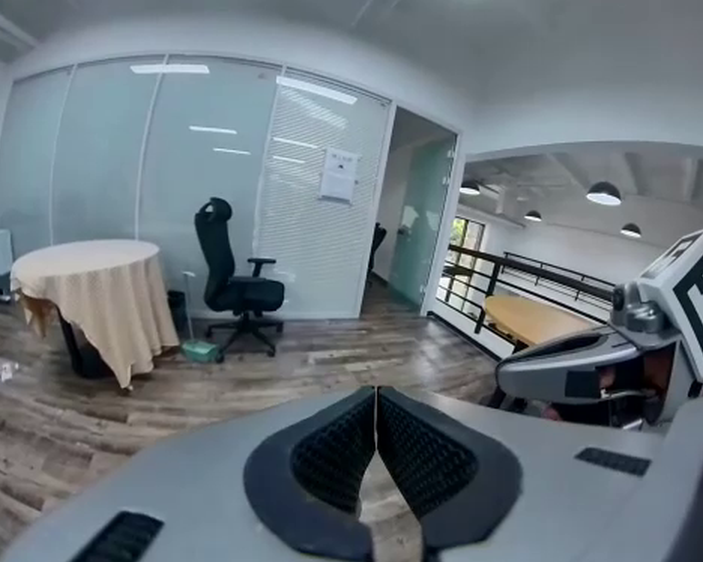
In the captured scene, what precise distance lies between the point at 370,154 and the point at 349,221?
0.712 m

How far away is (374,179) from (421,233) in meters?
1.105

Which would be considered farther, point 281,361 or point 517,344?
point 281,361

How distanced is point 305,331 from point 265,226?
3.374 feet

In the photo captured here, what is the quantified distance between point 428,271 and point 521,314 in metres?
1.706

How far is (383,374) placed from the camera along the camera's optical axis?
1.634 m

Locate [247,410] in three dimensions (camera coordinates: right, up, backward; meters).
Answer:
(-0.598, -0.730, -1.144)

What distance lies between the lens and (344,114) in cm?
186.3

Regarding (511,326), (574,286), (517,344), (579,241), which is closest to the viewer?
(511,326)

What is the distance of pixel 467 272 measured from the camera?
2813 millimetres

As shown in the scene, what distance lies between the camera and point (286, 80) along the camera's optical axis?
1601mm

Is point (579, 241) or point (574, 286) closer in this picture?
point (574, 286)

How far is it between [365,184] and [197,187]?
153.1 cm

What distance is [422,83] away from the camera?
76.10 inches

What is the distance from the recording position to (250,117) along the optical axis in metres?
1.629

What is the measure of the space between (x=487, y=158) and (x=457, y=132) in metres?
0.490

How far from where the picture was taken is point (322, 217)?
2.107 m

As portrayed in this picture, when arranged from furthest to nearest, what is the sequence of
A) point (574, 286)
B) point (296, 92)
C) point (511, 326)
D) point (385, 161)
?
1. point (385, 161)
2. point (296, 92)
3. point (574, 286)
4. point (511, 326)

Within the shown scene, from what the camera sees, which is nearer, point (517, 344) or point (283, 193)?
point (517, 344)

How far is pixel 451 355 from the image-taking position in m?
1.997

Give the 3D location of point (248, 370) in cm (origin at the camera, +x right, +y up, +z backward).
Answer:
(-71.5, -61.5, -146.5)

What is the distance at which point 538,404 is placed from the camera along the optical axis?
1312 mm

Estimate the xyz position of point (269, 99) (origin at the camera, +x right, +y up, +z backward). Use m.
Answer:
(-0.746, 1.565, -1.624)
